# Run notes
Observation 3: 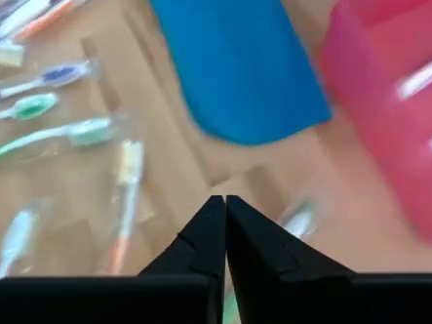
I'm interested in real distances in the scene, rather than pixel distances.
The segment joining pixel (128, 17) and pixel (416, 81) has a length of 23.1 cm.
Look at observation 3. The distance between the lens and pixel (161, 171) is 22.8 cm.
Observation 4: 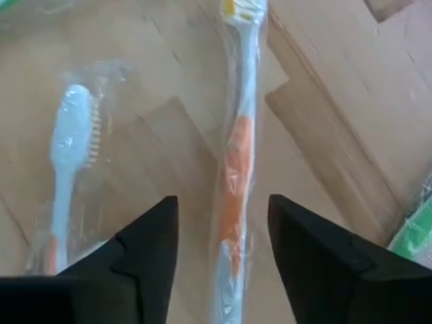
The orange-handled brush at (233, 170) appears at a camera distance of 13.2 cm.
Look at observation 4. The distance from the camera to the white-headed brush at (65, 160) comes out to 10.9 cm.
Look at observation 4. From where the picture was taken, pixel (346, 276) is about 6.3 cm away.
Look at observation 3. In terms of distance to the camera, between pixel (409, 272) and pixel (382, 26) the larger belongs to pixel (382, 26).
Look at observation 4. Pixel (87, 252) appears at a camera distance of 13.1 cm.
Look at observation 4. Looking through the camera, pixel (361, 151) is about 13.4 cm away.
